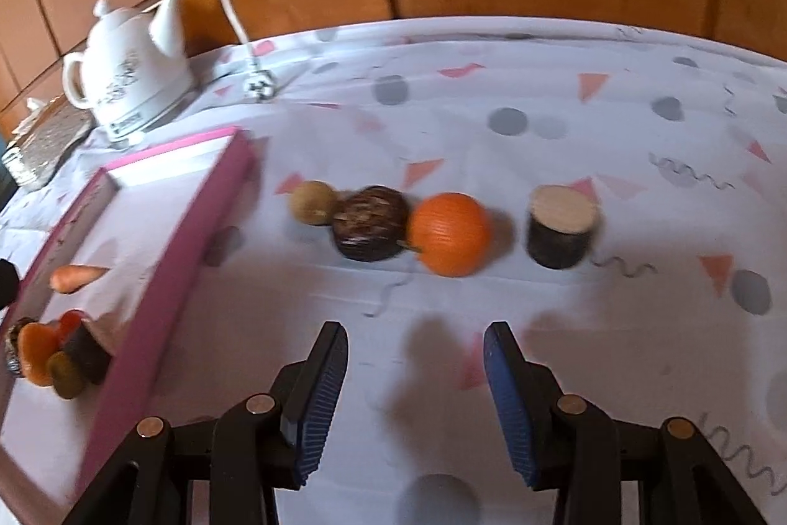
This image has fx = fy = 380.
Prompt: If the dark cut cylinder at [563, 222] is handed over to where the dark round fruit at [369, 219] sits, which way does it travel in the image, right or left? Format: JSON
Response: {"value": "left"}

Prompt: Rotating the image by a half turn, which half holds the dark cut cylinder at [563, 222], left or right? Format: JSON
Response: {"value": "left"}

